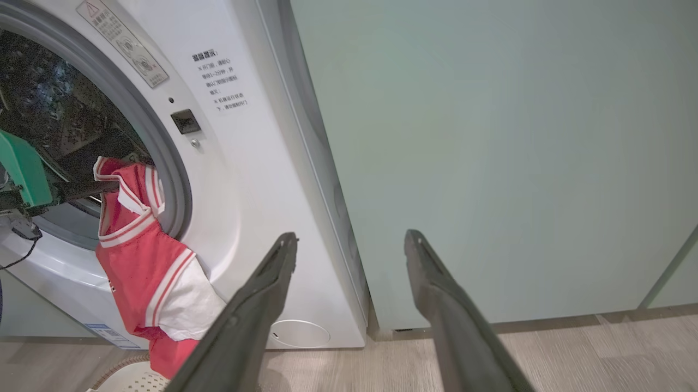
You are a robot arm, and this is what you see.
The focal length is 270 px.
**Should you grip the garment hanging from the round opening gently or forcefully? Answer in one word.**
Gently

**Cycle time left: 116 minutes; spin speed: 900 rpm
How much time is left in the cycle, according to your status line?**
There are 116 minutes left in the cycle.

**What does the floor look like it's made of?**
Wood or wood-look laminate

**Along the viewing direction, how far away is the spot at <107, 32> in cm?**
21.8 cm

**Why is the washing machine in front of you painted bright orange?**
The washing machine isn't orange; it's white.

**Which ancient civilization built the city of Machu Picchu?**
Machu Picchu was built by the Inca, in what is now Peru.

